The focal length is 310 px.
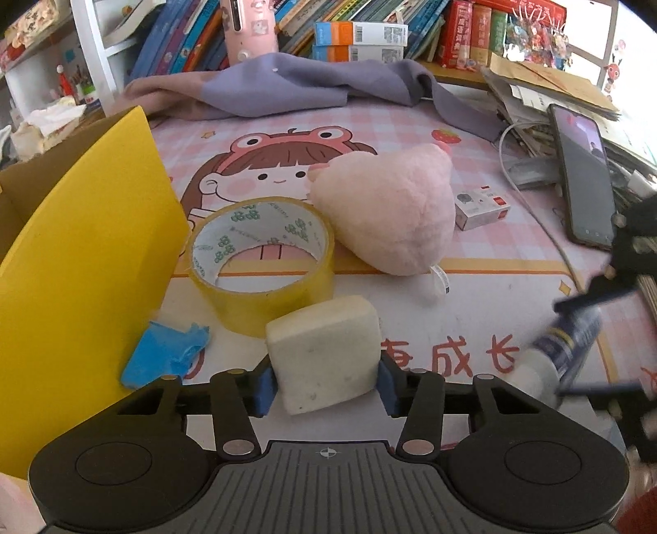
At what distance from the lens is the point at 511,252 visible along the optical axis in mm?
213

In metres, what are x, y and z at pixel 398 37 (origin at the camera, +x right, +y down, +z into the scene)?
(0.107, -0.385, 0.355)

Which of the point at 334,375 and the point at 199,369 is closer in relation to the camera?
the point at 334,375

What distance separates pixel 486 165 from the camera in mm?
286

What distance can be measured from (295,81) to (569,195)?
14.14 inches

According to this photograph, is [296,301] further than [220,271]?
No

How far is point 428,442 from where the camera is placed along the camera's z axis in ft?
0.20

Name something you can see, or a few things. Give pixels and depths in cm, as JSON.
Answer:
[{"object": "pink plush", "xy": [390, 214], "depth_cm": 15.5}, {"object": "tape roll", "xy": [263, 263], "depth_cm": 21.3}, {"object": "yellow container", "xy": [82, 255], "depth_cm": 11.6}, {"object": "sponge", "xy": [325, 353], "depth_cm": 12.3}]

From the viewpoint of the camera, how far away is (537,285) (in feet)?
0.64

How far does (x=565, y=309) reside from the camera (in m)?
0.15

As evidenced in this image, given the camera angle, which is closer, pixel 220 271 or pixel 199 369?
pixel 199 369

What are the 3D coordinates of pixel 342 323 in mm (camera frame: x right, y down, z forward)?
(5, 16, 123)

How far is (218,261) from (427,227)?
0.14 metres

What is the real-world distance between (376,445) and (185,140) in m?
0.42

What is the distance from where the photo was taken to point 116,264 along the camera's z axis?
5.67 inches

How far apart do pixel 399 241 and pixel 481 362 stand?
0.09 meters

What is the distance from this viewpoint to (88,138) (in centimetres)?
14.9

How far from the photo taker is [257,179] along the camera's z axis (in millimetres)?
275
